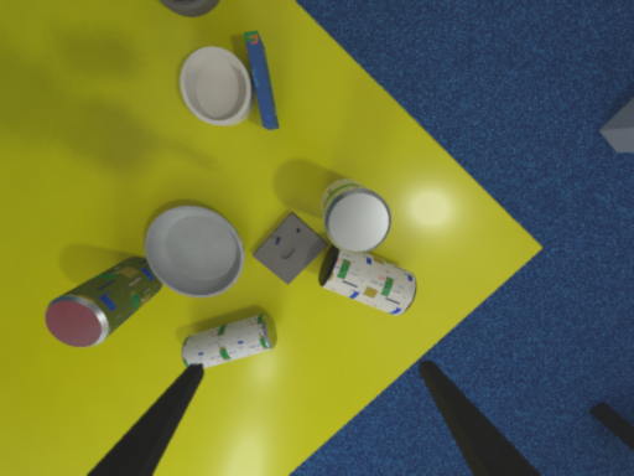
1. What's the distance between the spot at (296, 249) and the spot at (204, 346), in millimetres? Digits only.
193
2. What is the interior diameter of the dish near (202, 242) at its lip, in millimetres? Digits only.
126
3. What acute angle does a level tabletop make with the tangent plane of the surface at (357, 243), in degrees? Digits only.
0
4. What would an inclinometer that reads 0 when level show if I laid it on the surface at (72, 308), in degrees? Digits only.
1
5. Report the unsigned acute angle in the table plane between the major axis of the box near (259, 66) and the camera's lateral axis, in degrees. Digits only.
81
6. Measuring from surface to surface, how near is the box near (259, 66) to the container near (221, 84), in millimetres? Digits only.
6
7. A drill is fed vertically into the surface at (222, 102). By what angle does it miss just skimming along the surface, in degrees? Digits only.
90
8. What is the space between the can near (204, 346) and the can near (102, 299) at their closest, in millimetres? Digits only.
79
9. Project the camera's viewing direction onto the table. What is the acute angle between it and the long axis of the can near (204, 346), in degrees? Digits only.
76
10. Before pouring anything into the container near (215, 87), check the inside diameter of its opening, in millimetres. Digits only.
69
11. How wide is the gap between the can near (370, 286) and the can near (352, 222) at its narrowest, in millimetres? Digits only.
17
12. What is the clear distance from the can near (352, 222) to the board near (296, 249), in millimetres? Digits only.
26
